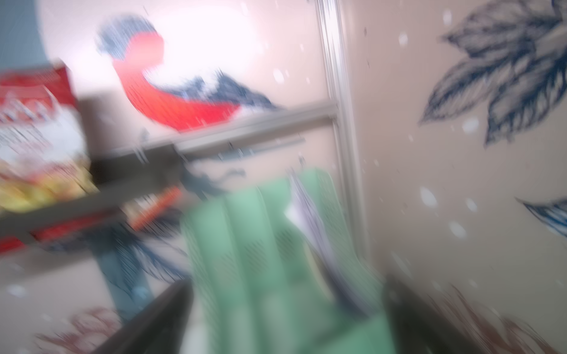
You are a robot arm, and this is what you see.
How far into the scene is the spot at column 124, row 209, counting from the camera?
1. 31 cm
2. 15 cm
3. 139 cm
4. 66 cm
1
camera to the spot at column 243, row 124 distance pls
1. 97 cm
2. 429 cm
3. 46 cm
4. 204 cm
3
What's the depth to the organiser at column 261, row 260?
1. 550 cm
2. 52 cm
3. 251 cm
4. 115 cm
2
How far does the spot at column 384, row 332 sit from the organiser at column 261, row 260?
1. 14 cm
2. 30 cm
2
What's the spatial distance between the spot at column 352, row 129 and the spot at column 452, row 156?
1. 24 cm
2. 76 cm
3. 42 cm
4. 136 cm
1
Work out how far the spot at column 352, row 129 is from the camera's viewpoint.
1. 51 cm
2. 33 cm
1
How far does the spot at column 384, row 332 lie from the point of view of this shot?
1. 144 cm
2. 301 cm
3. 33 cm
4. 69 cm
3
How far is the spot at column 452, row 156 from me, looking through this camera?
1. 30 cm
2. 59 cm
1
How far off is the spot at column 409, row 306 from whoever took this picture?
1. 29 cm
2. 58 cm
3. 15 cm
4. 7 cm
4
